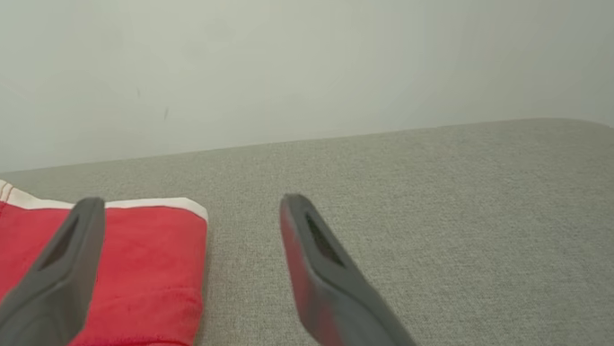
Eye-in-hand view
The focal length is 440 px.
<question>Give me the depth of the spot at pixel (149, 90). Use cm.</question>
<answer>~59.2 centimetres.</answer>
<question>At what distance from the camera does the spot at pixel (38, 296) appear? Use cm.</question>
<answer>~7.0 centimetres.</answer>
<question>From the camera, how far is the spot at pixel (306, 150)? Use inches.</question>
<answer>~17.8 inches.</answer>
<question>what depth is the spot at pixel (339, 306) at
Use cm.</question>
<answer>~8.3 centimetres.</answer>
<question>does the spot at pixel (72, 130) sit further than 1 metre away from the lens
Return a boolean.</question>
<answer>False</answer>
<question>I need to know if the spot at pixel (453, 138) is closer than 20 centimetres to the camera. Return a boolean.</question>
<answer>False</answer>
